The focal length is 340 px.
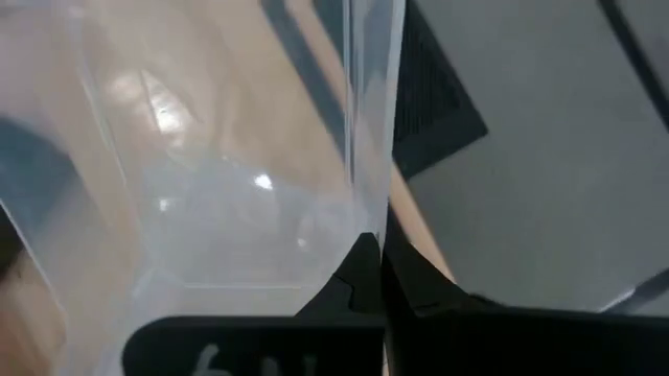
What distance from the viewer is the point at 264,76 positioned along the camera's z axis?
0.296 meters

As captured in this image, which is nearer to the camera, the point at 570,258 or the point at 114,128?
the point at 114,128

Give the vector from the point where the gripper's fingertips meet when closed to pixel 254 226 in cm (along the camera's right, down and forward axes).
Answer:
(-7.6, 1.0, 15.8)

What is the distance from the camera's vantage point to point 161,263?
262mm

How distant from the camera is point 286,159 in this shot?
29.1cm

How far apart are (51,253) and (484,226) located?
1200mm

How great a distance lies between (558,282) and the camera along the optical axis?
1.229 metres

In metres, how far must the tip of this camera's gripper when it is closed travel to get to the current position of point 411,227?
0.233

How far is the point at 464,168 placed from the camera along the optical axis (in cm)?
121.8

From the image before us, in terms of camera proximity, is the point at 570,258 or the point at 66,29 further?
the point at 570,258

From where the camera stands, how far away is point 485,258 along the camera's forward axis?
1.202m

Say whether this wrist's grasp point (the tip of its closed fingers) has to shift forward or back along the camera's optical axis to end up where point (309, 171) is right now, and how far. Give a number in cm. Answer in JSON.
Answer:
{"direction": "forward", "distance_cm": 18.2}

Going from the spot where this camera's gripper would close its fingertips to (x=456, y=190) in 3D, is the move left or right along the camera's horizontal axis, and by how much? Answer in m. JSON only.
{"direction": "right", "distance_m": 0.412}

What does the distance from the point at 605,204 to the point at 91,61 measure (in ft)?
5.205

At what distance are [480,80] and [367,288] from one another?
4.472 feet

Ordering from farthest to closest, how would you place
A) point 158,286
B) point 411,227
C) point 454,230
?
1. point 454,230
2. point 411,227
3. point 158,286

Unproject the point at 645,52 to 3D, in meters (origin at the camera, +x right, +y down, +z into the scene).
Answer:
(1.224, -0.545, 1.338)

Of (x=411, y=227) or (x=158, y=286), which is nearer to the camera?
(x=158, y=286)

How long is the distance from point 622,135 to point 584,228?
402mm

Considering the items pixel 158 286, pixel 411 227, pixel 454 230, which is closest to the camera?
pixel 158 286

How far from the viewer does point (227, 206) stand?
0.267 m

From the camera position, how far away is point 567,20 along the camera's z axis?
4.308 feet

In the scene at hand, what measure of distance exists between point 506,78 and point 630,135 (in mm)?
549

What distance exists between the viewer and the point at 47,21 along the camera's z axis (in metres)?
0.278

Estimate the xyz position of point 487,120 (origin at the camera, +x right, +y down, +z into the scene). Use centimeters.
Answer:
(55.2, -25.4, 124.4)

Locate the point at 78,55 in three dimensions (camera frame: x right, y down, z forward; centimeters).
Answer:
(-21.5, -11.1, 27.9)

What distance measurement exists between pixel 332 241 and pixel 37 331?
285mm
